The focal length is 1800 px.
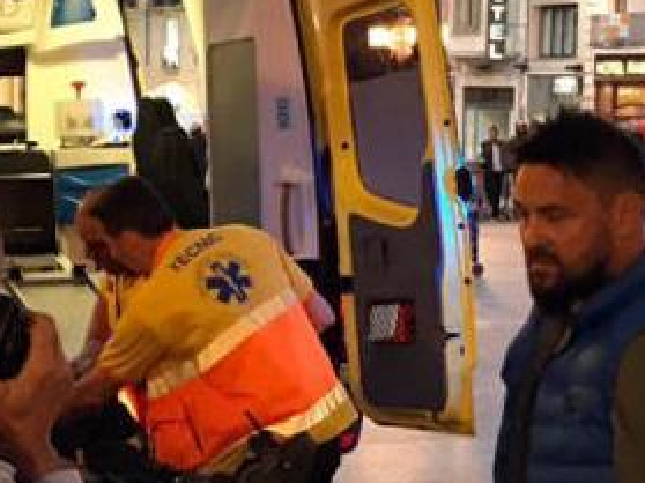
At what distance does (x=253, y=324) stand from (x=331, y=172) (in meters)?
2.44

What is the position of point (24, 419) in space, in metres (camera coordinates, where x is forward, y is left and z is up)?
(2.39, 0.40, -0.24)

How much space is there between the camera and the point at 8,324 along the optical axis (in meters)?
2.47

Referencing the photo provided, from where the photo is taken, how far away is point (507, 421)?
3160 mm

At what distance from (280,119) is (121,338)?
290cm

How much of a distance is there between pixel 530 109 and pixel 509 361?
46.3 meters

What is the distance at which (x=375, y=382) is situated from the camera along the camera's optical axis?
23.2ft

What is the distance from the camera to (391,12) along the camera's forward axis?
6853mm

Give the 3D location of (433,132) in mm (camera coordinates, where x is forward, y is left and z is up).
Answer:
(6797, -411, 402)

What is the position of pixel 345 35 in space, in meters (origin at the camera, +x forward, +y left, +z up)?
(7.09, -0.09, 0.80)

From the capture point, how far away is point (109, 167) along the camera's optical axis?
1103 cm

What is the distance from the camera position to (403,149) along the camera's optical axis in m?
7.05

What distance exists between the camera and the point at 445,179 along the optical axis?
6.88 meters

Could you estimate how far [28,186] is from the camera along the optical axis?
391 inches

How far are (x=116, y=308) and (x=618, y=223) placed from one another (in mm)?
2532

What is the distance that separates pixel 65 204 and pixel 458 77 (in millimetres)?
42082

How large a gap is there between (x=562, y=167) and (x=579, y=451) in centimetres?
51

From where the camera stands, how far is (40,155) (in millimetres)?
10225
